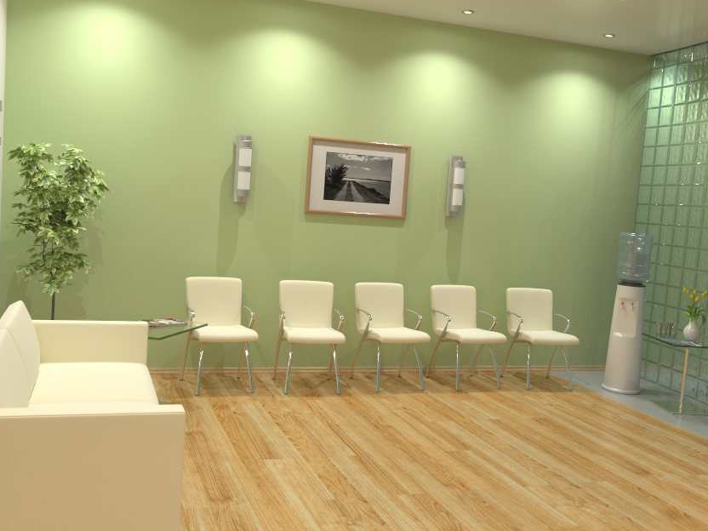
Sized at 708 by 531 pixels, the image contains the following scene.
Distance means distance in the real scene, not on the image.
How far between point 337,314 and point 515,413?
1.89m

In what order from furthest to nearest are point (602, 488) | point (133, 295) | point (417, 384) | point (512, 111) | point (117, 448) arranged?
point (512, 111) > point (417, 384) > point (133, 295) > point (602, 488) > point (117, 448)

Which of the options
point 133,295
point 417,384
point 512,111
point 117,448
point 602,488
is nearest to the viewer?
point 117,448

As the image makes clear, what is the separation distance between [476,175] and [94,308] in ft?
12.4

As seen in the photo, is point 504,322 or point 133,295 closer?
point 133,295

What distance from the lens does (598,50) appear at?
771cm

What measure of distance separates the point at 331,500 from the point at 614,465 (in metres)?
2.08

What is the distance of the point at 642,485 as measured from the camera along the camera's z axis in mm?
4669

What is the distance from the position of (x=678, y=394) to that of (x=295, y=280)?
150 inches

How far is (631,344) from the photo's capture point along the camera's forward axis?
278 inches

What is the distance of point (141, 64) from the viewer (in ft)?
20.5

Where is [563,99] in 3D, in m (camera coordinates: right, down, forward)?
(2.12, -1.67, 7.64)

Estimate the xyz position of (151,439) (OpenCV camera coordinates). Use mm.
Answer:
(-792, 681, 2947)

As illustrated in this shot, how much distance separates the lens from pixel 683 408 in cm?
667

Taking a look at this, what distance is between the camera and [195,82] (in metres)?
6.42

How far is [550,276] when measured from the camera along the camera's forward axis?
7.80 meters

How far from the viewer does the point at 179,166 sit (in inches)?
254

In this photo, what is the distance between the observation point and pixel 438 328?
23.2 ft

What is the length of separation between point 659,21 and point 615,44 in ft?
3.21

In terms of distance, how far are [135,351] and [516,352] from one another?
14.0 ft

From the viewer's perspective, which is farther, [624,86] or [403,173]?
[624,86]

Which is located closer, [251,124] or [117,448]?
[117,448]

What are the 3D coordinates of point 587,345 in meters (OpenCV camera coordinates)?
(2.48, 0.85, 8.04)
